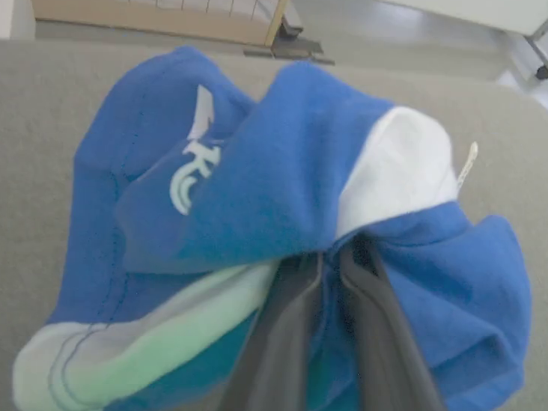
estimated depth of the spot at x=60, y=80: 25.0 cm
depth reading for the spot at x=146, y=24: 76.7 cm
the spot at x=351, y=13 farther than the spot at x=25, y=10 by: 53.9 cm
